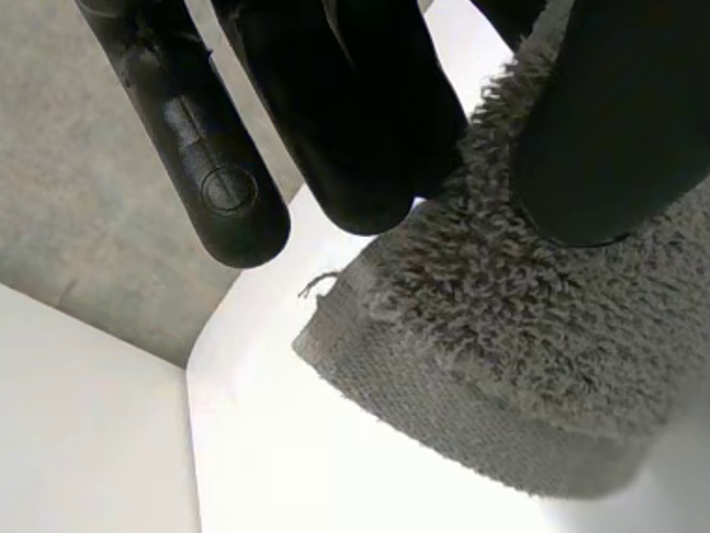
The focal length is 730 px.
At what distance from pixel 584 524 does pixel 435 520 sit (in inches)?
3.59

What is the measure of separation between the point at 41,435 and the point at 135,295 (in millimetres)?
241

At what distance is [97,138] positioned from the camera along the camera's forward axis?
73.5 centimetres

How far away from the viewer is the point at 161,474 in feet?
2.009

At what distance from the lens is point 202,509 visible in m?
0.591

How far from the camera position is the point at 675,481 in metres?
0.246

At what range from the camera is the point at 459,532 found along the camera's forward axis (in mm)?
327

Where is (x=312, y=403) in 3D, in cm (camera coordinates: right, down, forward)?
(-2.8, 9.4, 51.5)

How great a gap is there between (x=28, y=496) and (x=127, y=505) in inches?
2.71

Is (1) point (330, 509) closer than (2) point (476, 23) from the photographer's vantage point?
Yes

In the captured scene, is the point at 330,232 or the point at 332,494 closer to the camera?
the point at 332,494

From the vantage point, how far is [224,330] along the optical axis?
2.502 ft

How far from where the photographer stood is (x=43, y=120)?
2.353ft

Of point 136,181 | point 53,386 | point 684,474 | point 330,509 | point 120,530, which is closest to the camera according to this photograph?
point 684,474

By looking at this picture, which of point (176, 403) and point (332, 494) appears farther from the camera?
point (176, 403)

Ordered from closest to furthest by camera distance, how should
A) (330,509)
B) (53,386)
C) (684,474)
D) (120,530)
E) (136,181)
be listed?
(684,474) → (330,509) → (120,530) → (53,386) → (136,181)

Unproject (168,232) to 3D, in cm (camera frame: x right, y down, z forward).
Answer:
(-18.9, -3.6, 78.2)

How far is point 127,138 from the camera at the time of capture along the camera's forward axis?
0.741 metres

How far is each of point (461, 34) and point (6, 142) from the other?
0.430 metres

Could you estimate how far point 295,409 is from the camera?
533mm

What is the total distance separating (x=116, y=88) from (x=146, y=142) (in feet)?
0.188

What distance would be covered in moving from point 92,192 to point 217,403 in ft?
0.814

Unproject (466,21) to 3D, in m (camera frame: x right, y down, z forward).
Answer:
(0.100, -0.219, 0.638)
